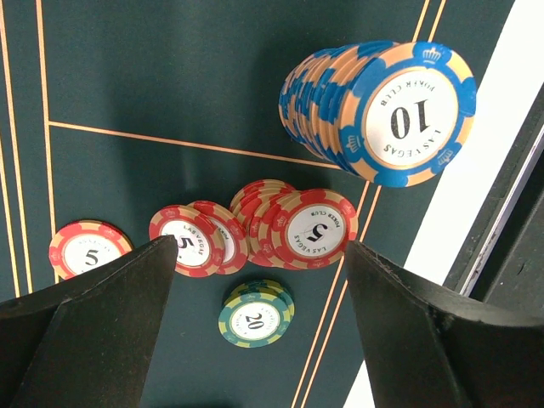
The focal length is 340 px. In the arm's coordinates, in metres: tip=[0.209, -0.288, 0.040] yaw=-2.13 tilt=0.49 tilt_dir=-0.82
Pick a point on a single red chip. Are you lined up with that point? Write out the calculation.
Single red chip: pixel (85, 248)
Where the gripper would land: (259, 246)
Error right in the picture: about -0.084 m
Error up in the picture: about -0.009 m
Picture right, in the arm's axes = (cos(yaw), sin(yaw)) = (cos(-2.13), sin(-2.13)) = (-0.531, -0.848)
Picture up, in the arm's axes = (-sin(yaw), cos(yaw)) = (0.848, -0.531)
Move = error right * picture right + error up * picture up = -0.084 * (-0.531, -0.848) + (-0.009) * (0.848, -0.531) = (0.037, 0.076) m
New position = tip + move = (0.209, -0.288) + (0.037, 0.076) = (0.246, -0.212) m
Length of the move = sqrt(0.037^2 + 0.076^2) = 0.085 m
Lined up (within 0.02 m)? 0.085 >= 0.02, so no
